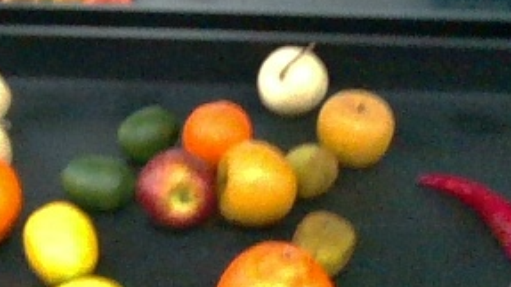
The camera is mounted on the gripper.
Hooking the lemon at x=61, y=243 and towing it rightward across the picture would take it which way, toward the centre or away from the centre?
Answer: Toward the centre.
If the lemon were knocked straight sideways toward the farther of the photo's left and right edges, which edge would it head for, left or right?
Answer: Right.
